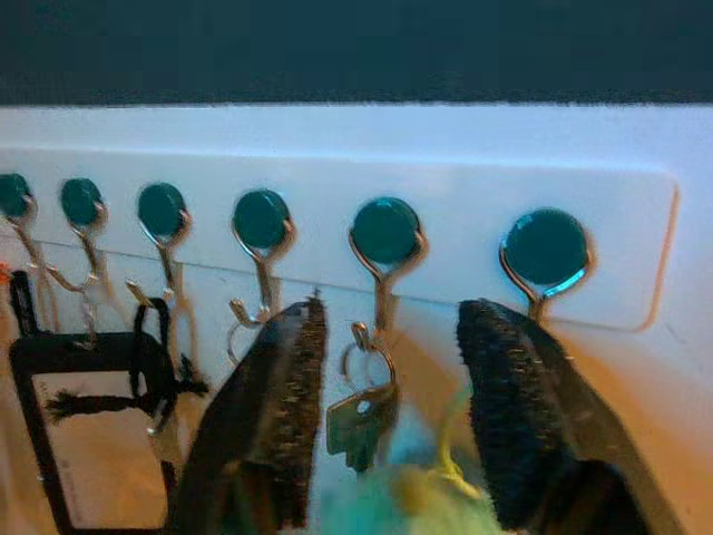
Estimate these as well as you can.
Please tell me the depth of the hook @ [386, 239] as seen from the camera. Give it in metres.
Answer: 0.12 metres
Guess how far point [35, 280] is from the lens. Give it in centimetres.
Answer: 19 centimetres
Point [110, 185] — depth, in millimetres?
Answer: 161 millimetres
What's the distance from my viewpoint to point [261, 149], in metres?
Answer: 0.14 metres
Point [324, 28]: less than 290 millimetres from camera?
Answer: yes
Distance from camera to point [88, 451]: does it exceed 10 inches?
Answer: no
